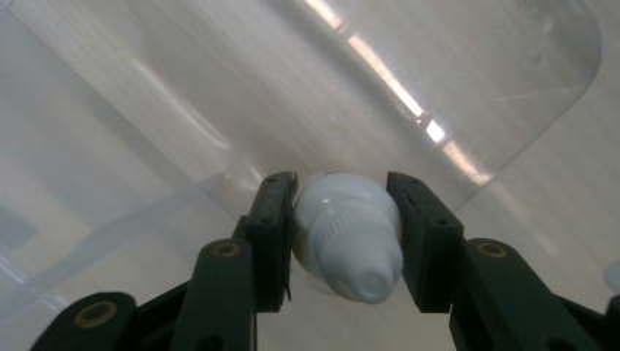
Query: Check whether the width of the small white bottle at [345, 246] is under 1 cm. Answer yes or no.
Result: No
